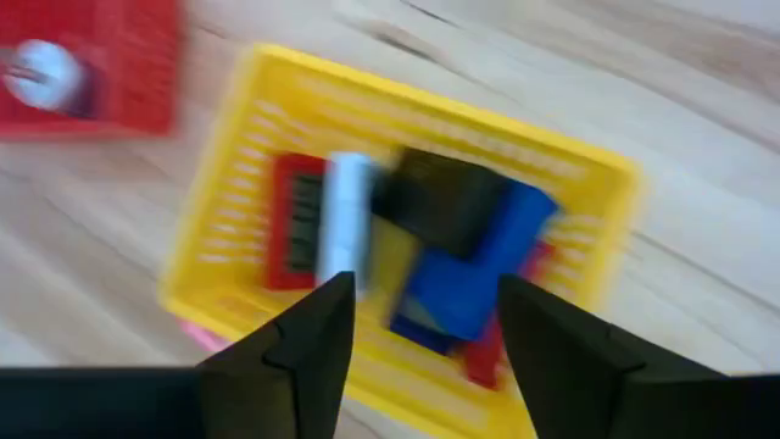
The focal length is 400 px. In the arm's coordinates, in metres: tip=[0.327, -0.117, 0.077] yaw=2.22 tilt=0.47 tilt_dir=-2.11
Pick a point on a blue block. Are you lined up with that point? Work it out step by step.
Blue block: at (453, 284)
Spot straight below the gripper: (440, 278)
Error right in the picture ≈ 0.005 m
Error up in the picture ≈ -0.001 m
Picture right, in the arm's axes = (cos(yaw), sin(yaw)) = (cos(2.22), sin(2.22)) = (-0.605, 0.797)
Picture up, in the arm's axes = (-sin(yaw), cos(yaw)) = (-0.797, -0.605)
Move = error right × picture right + error up × picture up = 0.005 × (-0.605, 0.797) + (-0.001) × (-0.797, -0.605) = (-0.002, 0.005) m
New position = tip + move = (0.327, -0.117) + (-0.002, 0.005) = (0.325, -0.112) m
Distance to move = √((-0.002)² + 0.005²) = 0.005 m
Lined up (within 0.02 m)? 0.005 < 0.02, so yes
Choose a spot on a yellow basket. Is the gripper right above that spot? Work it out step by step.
Yellow basket: at (312, 107)
Spot straight below the gripper: (440, 278)
Error right in the picture ≈ -0.061 m
Error up in the picture ≈ 0.079 m
Picture right, in the arm's axes = (cos(yaw), sin(yaw)) = (cos(2.22), sin(2.22)) = (-0.605, 0.797)
Picture up, in the arm's axes = (-sin(yaw), cos(yaw)) = (-0.797, -0.605)
Move = error right × picture right + error up × picture up = -0.061 × (-0.605, 0.797) + 0.079 × (-0.797, -0.605) = (-0.026, -0.096) m
New position = tip + move = (0.327, -0.117) + (-0.026, -0.096) = (0.301, -0.213) m
Distance to move = √((-0.026)² + (-0.096)²) = 0.099 m
Lined up (within 0.02 m)? 0.099 ≥ 0.02, so no
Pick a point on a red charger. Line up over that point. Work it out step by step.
Red charger: at (299, 170)
Spot straight below the gripper: (440, 278)
Error right in the picture ≈ -0.061 m
Error up in the picture ≈ 0.047 m
Picture right, in the arm's axes = (cos(yaw), sin(yaw)) = (cos(2.22), sin(2.22)) = (-0.605, 0.797)
Picture up, in the arm's axes = (-sin(yaw), cos(yaw)) = (-0.797, -0.605)
Move = error right × picture right + error up × picture up = -0.061 × (-0.605, 0.797) + 0.047 × (-0.797, -0.605) = (-0.001, -0.077) m
New position = tip + move = (0.327, -0.117) + (-0.001, -0.077) = (0.326, -0.194) m
Distance to move = √((-0.001)² + (-0.077)²) = 0.077 m
Already lined up (within 0.02 m)? 0.077 ≥ 0.02, so no
